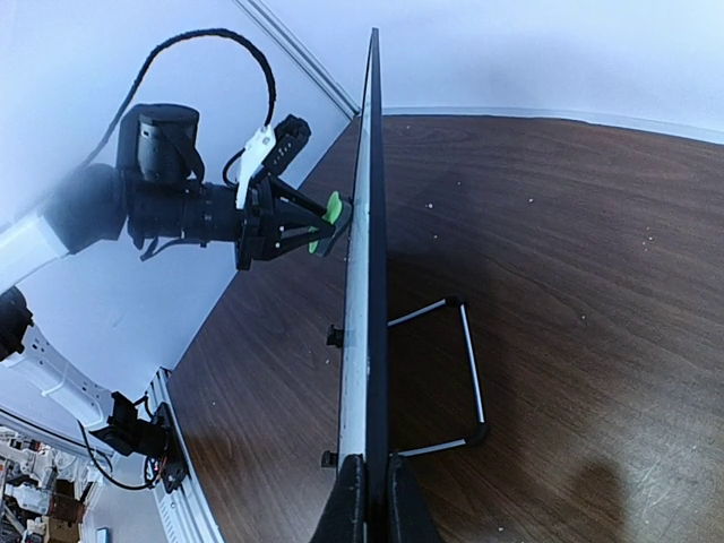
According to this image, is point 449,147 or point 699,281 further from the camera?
point 449,147

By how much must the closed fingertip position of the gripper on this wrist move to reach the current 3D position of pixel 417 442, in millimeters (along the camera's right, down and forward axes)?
(46, 110, 245)

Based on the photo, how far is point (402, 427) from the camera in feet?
1.17

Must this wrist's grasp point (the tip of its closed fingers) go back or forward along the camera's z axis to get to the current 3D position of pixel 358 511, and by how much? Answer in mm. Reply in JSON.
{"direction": "back", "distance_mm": 26}

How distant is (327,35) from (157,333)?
697mm

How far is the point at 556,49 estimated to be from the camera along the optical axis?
0.36m

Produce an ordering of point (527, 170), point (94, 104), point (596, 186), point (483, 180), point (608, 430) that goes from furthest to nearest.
1. point (94, 104)
2. point (483, 180)
3. point (527, 170)
4. point (596, 186)
5. point (608, 430)

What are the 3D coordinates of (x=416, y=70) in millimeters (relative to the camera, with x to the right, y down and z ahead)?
(82, -329, 575)

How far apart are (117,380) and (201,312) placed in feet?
0.84

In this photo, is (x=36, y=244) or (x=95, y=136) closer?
(x=36, y=244)

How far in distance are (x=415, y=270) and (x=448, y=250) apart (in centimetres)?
4.7

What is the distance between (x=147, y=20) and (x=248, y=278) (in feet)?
1.79

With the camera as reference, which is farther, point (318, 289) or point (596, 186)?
point (318, 289)

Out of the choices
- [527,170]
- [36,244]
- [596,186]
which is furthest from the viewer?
[527,170]

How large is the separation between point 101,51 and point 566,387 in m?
0.85

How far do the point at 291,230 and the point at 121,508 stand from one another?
28.63 inches

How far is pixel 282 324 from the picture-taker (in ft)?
1.85

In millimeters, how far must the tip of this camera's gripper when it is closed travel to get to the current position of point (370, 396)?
22

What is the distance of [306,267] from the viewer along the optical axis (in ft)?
1.98

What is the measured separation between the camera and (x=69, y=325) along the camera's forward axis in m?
0.61

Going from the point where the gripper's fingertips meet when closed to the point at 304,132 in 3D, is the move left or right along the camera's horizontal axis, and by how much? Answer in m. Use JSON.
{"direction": "left", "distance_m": 0.057}

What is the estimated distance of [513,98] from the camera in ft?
1.61

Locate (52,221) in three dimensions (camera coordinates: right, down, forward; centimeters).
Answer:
(-29.1, -4.5, 27.0)

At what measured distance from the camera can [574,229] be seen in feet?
1.15

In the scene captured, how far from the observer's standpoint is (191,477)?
50.3cm

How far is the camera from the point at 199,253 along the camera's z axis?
0.75 m

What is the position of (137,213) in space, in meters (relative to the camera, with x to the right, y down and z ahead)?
(-0.211, -0.051, 0.306)
